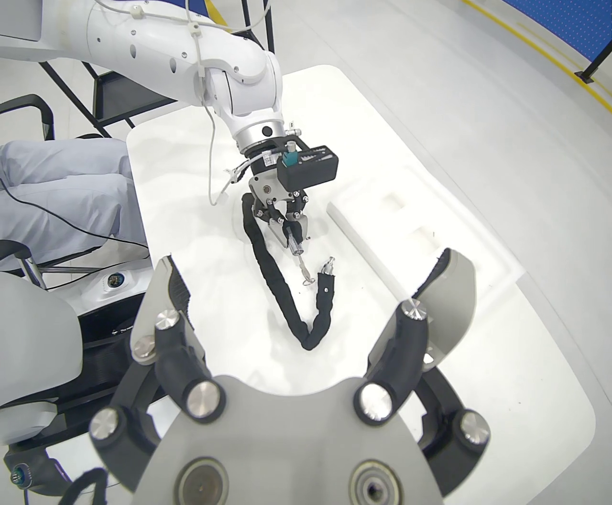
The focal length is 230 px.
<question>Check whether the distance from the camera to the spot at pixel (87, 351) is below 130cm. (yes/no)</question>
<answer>yes</answer>
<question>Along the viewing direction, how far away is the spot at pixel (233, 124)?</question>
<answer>I'd say 31cm.</answer>
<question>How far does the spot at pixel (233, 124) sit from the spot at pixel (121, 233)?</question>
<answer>Roughly 54cm.</answer>
